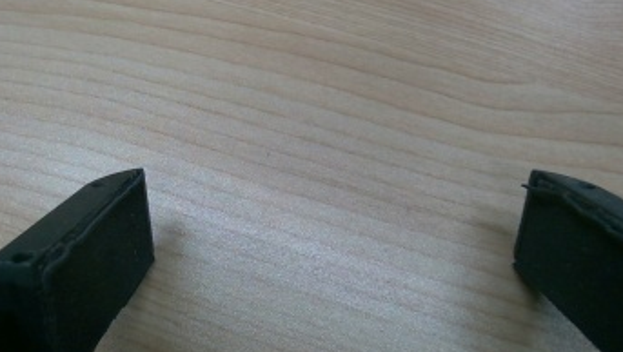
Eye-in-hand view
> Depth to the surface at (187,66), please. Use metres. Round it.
0.12
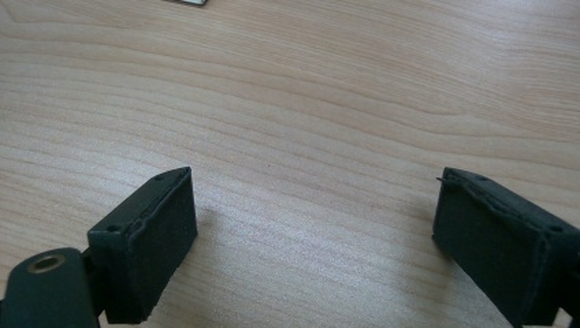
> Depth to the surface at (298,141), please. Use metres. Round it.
0.12
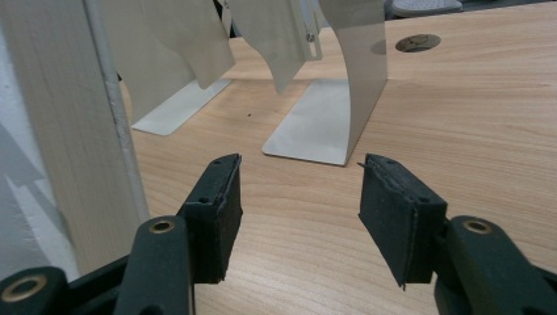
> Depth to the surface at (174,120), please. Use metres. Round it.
0.37
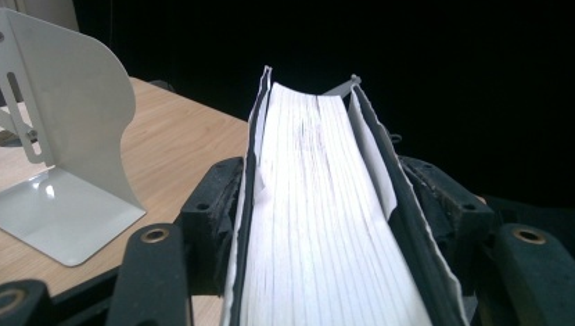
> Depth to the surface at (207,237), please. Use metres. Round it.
0.07
